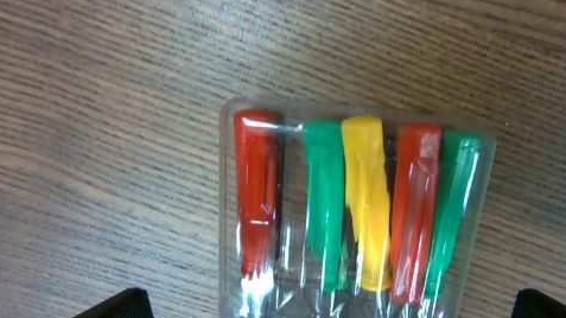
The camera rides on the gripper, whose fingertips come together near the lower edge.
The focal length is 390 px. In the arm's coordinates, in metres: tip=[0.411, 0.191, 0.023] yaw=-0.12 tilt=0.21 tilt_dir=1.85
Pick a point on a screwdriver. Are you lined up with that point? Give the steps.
Screwdriver: at (367, 195)
Going straight down, the gripper lands at: (338, 259)
Error right in the picture ≈ 0.008 m
Error up in the picture ≈ 0.022 m
Picture right, in the arm's axes = (cos(yaw), sin(yaw)) = (cos(-0.12), sin(-0.12)) = (0.993, -0.120)
Picture up, in the arm's axes = (-sin(yaw), cos(yaw)) = (0.120, 0.993)
Move = error right * picture right + error up * picture up = 0.008 * (0.993, -0.120) + 0.022 * (0.120, 0.993) = (0.011, 0.021) m
New position = tip + move = (0.411, 0.191) + (0.011, 0.021) = (0.422, 0.212) m
Distance to move = sqrt(0.011^2 + 0.021^2) = 0.024 m
Lined up (within 0.02 m)? 0.024 >= 0.02, so no
